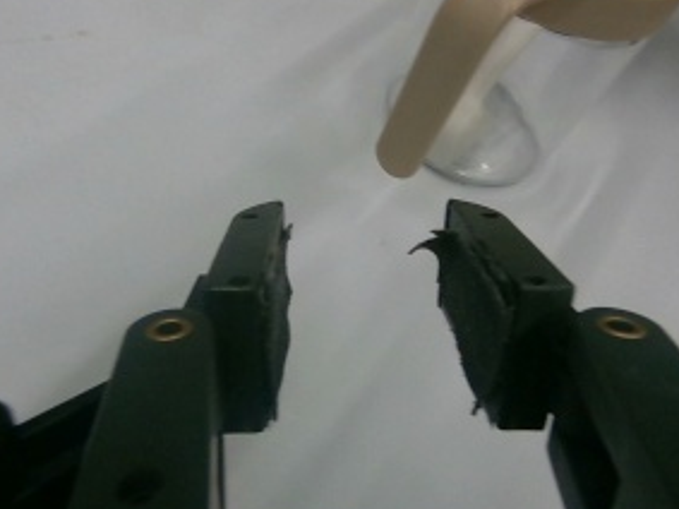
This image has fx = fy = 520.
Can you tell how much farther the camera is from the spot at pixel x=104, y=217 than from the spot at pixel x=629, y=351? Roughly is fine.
Approximately 110 millimeters.

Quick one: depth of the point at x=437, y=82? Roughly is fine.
Approximately 144 millimeters.

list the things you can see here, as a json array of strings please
["black two-jaw gripper", "tan object with a rounded end", "clear rounded object", "white surface"]

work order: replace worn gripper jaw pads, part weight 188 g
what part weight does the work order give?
the work order gives a part weight of 188 g.

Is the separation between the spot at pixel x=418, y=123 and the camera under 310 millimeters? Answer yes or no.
Yes.

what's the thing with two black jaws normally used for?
gripping and picking things up

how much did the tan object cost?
can't tell from the photo

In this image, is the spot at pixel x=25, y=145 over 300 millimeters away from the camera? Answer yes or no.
No.

